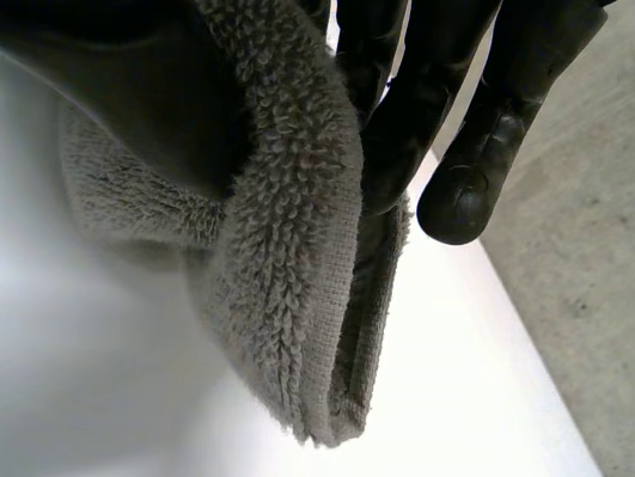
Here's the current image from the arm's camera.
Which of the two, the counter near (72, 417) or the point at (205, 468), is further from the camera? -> I'd go with the point at (205, 468).
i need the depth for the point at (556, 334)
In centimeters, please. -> The depth is 62.2 centimetres.
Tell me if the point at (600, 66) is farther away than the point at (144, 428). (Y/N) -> Y.
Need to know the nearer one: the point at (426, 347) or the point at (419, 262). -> Going with the point at (426, 347).
